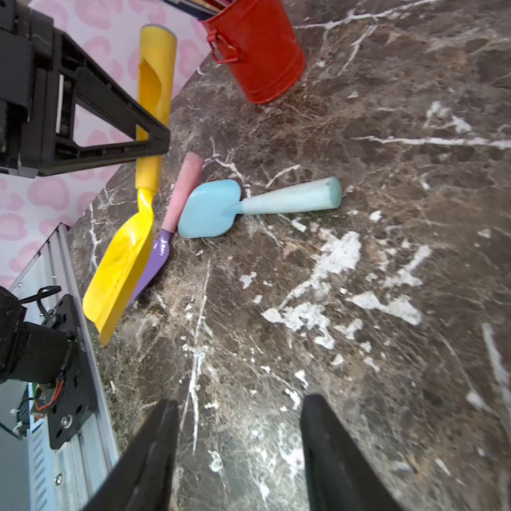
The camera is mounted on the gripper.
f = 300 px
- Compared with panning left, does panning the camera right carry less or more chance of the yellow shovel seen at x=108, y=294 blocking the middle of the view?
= less
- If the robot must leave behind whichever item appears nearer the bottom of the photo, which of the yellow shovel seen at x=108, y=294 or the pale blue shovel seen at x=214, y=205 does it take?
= the pale blue shovel
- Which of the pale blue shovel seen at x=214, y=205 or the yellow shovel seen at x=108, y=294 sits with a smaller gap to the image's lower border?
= the yellow shovel
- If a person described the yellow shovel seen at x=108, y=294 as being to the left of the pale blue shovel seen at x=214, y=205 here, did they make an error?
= no
